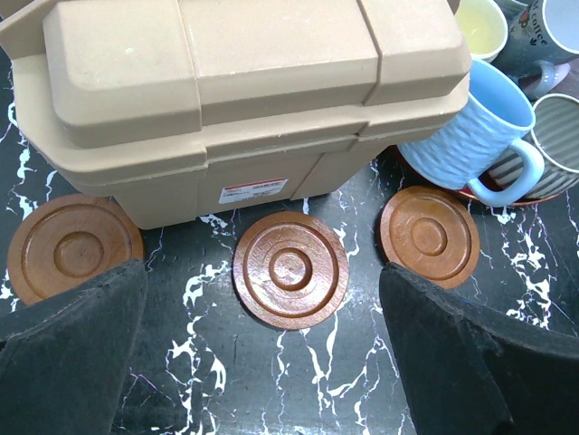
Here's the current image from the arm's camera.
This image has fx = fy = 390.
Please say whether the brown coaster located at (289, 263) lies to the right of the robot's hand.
Yep
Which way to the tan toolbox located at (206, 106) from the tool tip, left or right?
Left
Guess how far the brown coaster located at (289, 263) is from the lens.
369 mm
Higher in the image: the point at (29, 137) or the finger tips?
The point at (29, 137)
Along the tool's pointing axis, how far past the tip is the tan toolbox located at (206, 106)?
70 mm
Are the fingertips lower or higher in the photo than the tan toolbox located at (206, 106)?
Lower
